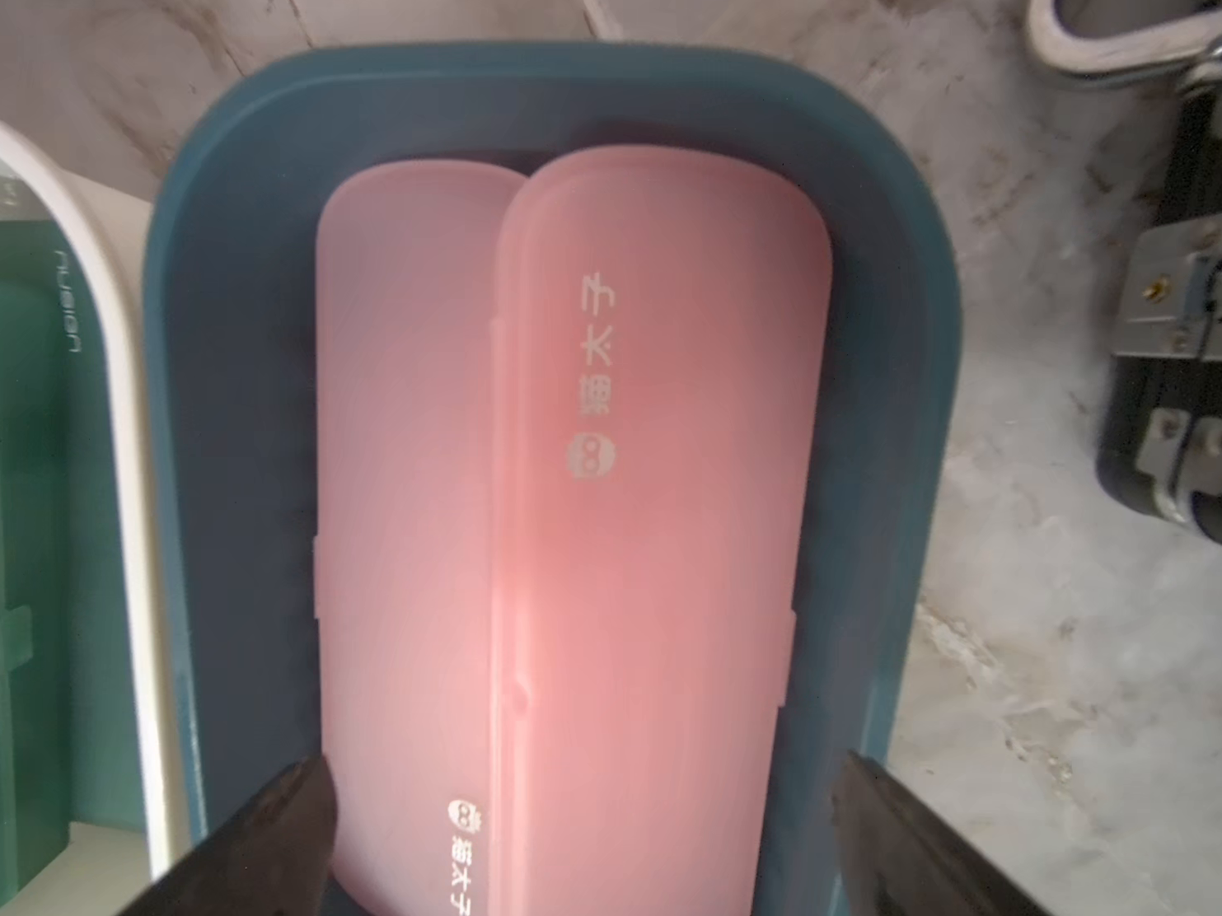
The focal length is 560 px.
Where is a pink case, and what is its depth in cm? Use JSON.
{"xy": [665, 255], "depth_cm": 11.3}
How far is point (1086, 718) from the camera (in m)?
0.174
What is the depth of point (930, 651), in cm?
17.7
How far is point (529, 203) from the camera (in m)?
0.110
